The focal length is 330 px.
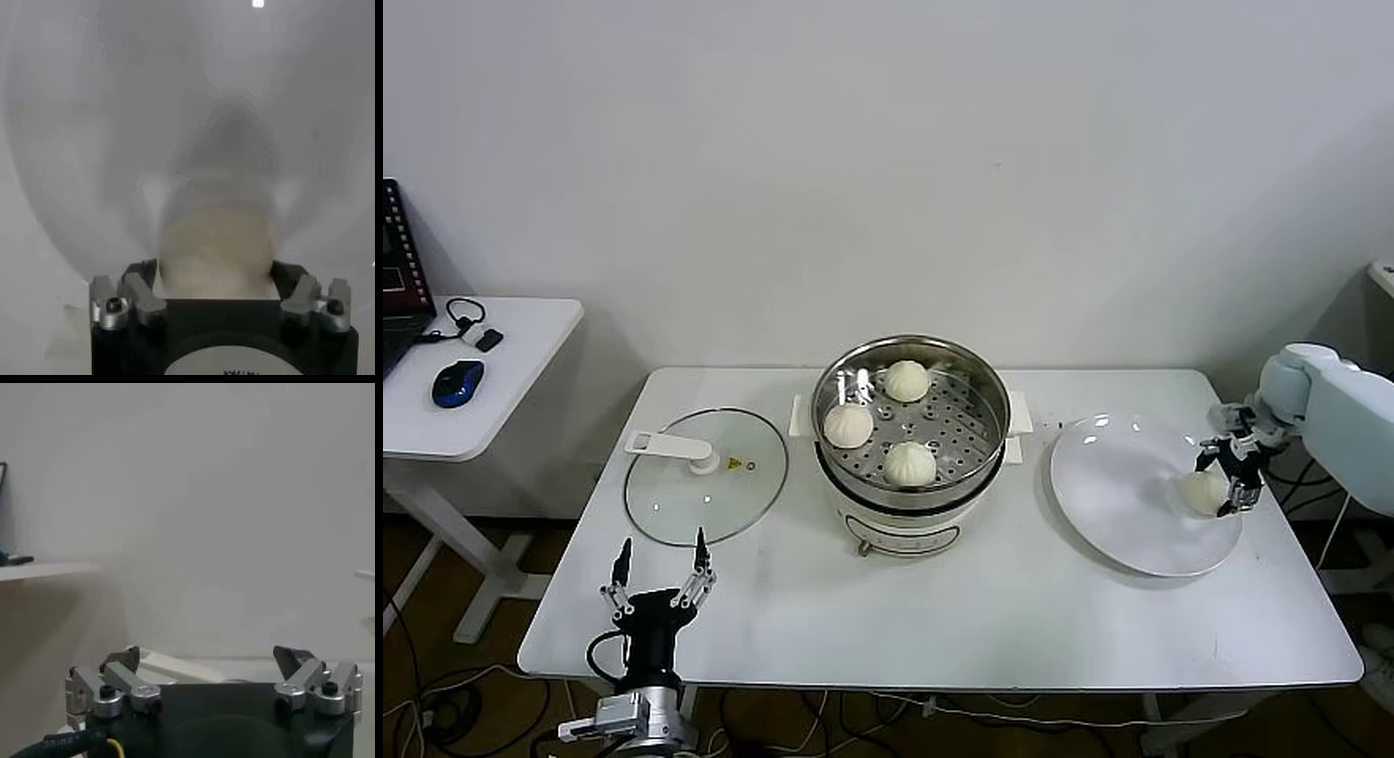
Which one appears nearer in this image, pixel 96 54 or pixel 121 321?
pixel 121 321

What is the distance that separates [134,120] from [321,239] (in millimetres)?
167

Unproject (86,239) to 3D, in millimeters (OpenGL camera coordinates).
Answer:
(-74, -38, -245)

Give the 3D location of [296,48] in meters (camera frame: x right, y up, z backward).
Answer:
(0.079, 0.100, -0.238)

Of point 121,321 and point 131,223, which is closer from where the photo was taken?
point 121,321

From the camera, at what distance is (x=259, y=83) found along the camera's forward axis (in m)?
0.240

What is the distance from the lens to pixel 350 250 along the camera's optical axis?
0.255 meters

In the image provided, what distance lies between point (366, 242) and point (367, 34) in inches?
6.14

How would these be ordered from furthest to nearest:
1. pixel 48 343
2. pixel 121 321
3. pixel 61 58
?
pixel 48 343
pixel 61 58
pixel 121 321

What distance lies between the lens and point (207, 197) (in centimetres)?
24.6

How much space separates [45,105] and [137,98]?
0.061 m

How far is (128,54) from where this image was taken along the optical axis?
0.233 m

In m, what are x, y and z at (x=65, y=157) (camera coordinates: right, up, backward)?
(-0.085, 0.021, -0.235)

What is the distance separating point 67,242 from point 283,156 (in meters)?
0.171

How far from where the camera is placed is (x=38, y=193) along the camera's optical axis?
0.778ft

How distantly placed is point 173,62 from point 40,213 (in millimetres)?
143

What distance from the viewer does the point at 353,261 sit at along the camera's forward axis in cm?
25.6

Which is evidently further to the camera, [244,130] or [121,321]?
[244,130]

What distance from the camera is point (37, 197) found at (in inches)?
9.36

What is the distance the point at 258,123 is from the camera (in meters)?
0.243

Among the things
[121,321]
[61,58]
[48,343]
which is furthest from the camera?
[48,343]

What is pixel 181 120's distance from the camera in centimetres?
24.1
